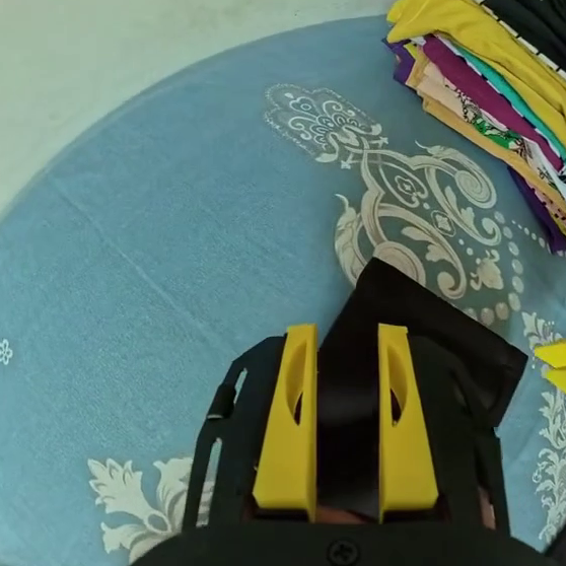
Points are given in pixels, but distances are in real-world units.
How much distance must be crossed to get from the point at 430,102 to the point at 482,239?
10.51 inches

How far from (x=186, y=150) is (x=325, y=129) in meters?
0.21

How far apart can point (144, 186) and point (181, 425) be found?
33.1cm

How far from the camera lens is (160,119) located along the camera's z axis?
41.2 centimetres

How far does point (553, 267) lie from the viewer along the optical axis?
1.365ft

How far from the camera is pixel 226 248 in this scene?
1.252 ft

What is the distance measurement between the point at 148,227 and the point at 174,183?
72mm

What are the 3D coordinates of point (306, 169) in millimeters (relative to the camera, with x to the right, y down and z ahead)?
(30, -167, 411)

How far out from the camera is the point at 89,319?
353 millimetres

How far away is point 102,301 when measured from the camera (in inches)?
14.11

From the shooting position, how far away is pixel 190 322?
1.187 feet

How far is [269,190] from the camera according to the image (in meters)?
0.40

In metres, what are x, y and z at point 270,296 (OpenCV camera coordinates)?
(-0.017, 0.017, 0.374)

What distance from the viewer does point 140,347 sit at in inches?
13.84

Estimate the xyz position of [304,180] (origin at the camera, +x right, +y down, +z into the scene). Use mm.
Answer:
(27, -150, 408)

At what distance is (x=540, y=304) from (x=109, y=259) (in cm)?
73.2

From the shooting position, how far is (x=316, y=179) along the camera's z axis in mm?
409

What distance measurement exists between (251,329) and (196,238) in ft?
0.46
